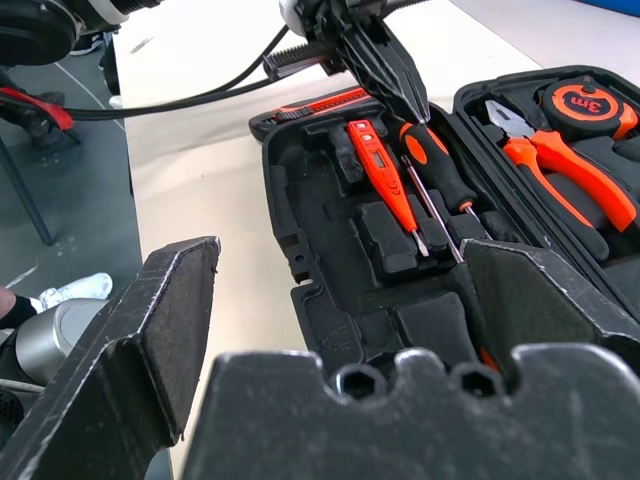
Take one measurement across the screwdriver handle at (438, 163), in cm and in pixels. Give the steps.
Real span ~ 2.3 cm
Edges: (420, 176), (450, 156)
Span in pixels = sqrt((450 - 420)**2 + (176 - 156)**2) = 36 px
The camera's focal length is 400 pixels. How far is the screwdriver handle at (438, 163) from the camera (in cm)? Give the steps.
Distance from the camera = focal length * real span / span in pixels = 400 * 2.3 / 36 = 25.6 cm
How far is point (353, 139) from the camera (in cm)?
27.9
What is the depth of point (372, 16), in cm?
22.6
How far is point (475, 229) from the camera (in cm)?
23.3
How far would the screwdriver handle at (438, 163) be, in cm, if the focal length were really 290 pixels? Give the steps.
Distance from the camera = focal length * real span / span in pixels = 290 * 2.3 / 36 = 18.5 cm
